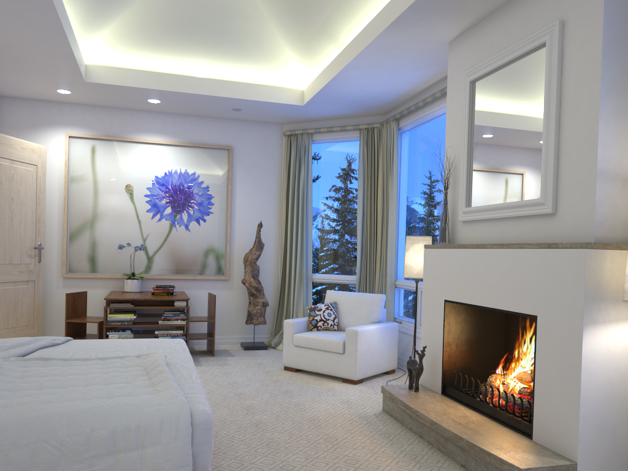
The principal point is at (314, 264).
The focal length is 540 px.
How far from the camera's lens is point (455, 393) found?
3.35 m

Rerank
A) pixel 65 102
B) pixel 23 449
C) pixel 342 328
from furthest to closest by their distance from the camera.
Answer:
pixel 65 102, pixel 342 328, pixel 23 449

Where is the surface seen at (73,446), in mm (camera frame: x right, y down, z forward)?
(-745, 563, 1685)

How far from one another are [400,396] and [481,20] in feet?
7.76

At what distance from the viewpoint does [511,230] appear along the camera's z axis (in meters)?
2.99

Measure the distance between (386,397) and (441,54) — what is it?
2445 mm

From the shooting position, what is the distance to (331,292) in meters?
5.13

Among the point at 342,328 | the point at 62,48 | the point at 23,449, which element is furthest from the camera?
the point at 342,328

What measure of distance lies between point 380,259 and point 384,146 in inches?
44.4

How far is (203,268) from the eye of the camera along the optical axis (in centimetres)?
592

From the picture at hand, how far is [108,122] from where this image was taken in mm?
5613

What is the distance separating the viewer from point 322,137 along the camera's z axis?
591 centimetres

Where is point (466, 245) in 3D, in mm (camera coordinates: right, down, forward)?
(908, -117, 3236)

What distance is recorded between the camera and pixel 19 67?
4450 millimetres

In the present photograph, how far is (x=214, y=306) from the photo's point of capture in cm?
537

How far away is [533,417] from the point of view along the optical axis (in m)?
2.64

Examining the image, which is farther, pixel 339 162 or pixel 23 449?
pixel 339 162

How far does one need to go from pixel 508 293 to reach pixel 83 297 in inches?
162

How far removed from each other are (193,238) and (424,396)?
3.37m

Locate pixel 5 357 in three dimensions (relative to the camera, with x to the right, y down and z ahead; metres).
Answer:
(-1.39, 0.42, 2.45)

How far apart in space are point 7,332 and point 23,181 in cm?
140

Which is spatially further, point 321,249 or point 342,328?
point 321,249
